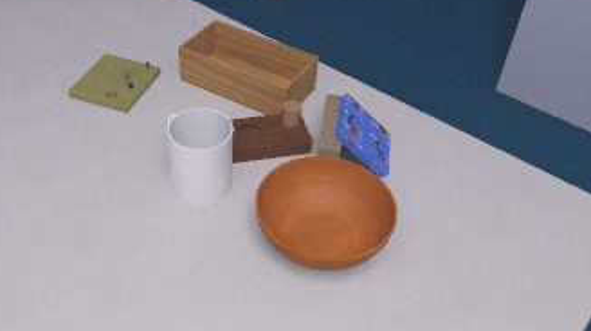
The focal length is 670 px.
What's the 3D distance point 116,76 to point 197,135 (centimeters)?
24.1 centimetres
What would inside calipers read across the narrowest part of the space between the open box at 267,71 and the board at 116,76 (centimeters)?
3.6 centimetres
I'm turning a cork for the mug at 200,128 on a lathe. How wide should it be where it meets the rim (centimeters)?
8.0 centimetres
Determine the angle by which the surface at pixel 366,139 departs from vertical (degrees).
49 deg
